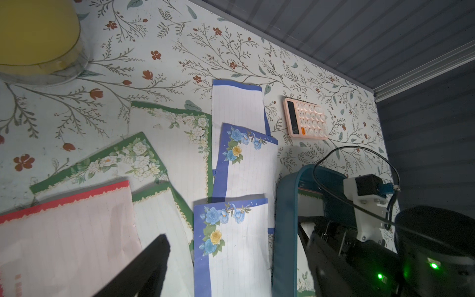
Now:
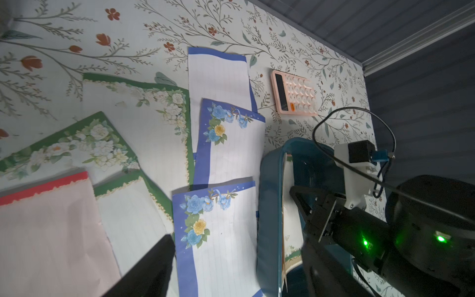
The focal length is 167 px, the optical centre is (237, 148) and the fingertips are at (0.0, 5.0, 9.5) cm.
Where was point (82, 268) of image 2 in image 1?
[118, 262]
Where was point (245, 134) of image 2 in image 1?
[259, 155]
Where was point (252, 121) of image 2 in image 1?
[266, 143]
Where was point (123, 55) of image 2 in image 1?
[161, 86]
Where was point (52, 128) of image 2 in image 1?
[106, 144]
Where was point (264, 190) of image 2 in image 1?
[281, 211]
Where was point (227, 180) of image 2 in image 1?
[241, 195]
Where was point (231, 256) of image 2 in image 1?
[244, 269]
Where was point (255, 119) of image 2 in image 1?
[269, 141]
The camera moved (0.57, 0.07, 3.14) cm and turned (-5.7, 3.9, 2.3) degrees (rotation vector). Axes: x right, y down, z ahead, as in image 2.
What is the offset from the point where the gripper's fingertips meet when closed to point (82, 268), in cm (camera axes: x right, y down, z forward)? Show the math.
In image 1: (118, 262)
Lens distortion: small
Corrected for the turn = (118, 262) rotated by (5.7, -3.9, -2.3) degrees = (113, 249)
Shift in x = 113 - 82 = 31 px
Pixels from centre = 113 - 237 = -124 px
Depth = (focal length · move right - pixels from centre · move ahead) / shift = (167 · 0.57 - (-124) · 3.14) / 31 = (95.19 - (-389.36)) / 31 = 484.55 / 31 = 15.6 cm
Right of the camera ≈ -14.5 cm
Down from the camera ≈ 10.5 cm
From the fingertips = (right, down, depth) - fingertips = (-14.5, 10.5, 15.6) - (0.0, 5.0, 9.5) = (-14.5, 5.5, 6.1) cm
If I closed now, would that point be between the fingertips? no
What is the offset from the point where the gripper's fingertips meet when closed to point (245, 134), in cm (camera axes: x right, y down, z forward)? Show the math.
In image 1: (259, 155)
Lens distortion: small
Corrected for the turn = (259, 155) rotated by (5.7, -3.9, -2.3) degrees = (247, 138)
Shift in y = 138 - 134 = 4 px, too small to triangulate
Depth ≈ 28.2 cm
Right of the camera ≈ 1.4 cm
Down from the camera ≈ -2.2 cm
From the fingertips = (right, down, depth) - fingertips = (1.4, -2.2, 28.2) - (0.0, 5.0, 9.5) = (1.4, -7.2, 18.7) cm
If I closed now, would that point be between the fingertips? no
